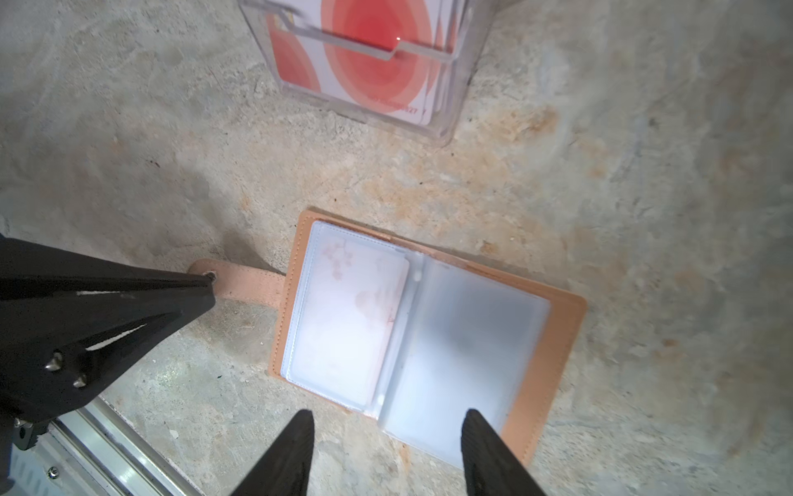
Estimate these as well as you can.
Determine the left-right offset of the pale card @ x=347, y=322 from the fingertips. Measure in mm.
left: 23mm

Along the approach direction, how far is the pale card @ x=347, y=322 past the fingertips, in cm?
approx. 7.0cm

